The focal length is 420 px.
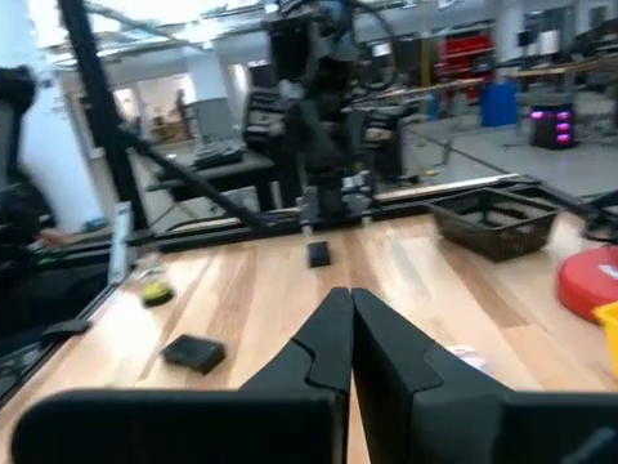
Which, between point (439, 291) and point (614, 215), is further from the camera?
point (614, 215)

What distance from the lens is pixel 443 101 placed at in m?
4.464

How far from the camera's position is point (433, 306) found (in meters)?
0.462

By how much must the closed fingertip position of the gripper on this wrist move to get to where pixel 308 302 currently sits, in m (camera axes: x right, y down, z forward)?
(-0.012, 0.067, 0.408)

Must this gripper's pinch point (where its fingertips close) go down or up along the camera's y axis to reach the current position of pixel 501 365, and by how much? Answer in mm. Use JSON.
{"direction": "down", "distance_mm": 95}

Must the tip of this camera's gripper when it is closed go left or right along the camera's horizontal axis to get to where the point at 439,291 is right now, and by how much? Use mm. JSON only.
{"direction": "right", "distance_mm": 142}

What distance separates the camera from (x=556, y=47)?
422.1 cm

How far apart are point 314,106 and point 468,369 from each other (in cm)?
42.0

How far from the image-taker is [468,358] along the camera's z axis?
0.366 meters

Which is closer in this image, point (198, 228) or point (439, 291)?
point (439, 291)

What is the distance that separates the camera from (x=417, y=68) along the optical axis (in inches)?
170.25

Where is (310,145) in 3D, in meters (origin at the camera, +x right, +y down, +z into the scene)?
(0.002, -0.092, 0.444)

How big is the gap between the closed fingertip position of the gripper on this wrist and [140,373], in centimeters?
39.2

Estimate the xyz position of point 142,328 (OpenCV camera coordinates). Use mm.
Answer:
(-208, 120, 521)

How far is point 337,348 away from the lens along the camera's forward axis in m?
0.072

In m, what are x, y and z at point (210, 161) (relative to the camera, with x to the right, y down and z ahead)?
(-0.297, -0.212, 1.270)

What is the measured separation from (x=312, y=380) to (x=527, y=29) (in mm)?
5191

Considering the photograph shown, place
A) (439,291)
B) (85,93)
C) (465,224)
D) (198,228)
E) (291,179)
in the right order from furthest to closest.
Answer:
(291,179)
(198,228)
(85,93)
(465,224)
(439,291)

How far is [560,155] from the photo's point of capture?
3.995 m

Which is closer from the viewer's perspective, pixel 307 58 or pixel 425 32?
pixel 307 58

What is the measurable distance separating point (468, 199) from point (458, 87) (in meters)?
4.273

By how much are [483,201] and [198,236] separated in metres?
0.503

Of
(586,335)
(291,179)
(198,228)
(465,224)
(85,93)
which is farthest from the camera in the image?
(291,179)

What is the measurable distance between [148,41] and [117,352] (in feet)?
13.694

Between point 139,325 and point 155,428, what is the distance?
54.2 centimetres

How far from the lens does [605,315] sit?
30.9cm

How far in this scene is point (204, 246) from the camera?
2.557 ft
